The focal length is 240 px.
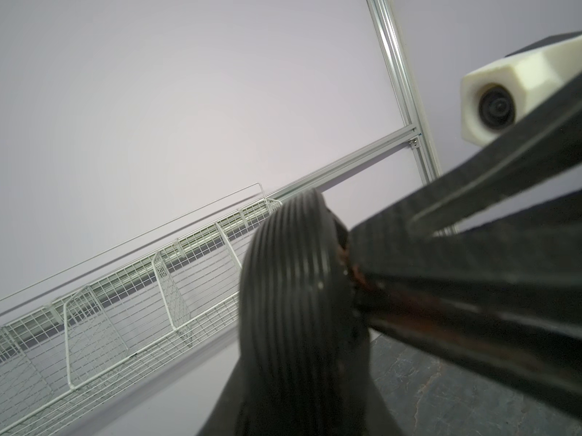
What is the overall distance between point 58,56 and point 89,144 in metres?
0.14

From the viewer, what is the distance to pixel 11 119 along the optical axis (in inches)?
14.97

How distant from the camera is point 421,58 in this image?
1.933 feet

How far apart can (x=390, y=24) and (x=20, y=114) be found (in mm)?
763

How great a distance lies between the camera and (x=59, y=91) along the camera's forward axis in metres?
0.40

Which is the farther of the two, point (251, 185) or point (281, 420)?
point (251, 185)

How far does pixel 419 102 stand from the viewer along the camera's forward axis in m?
0.64

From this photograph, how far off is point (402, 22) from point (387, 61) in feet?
0.27

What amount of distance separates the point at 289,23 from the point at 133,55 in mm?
322

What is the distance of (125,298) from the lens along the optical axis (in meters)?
0.44

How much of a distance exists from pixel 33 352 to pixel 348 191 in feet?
2.12

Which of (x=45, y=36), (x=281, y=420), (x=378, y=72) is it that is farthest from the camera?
(x=378, y=72)

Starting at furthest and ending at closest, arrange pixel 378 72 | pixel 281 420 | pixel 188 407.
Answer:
1. pixel 378 72
2. pixel 188 407
3. pixel 281 420

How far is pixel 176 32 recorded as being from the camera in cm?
45.7

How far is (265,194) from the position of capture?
1.714 ft

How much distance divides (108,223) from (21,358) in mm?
231

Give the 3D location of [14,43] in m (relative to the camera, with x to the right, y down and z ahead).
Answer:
(-0.423, -0.249, 0.378)

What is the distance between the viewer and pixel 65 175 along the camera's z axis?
1.331ft

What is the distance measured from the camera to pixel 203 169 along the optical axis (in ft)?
1.57

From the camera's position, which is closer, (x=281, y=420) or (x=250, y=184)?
(x=281, y=420)

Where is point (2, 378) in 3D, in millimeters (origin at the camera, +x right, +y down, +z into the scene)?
(-452, 236, 393)

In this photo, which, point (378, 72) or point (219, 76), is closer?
point (219, 76)

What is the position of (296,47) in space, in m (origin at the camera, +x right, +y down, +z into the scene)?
(0.011, -0.357, 0.543)
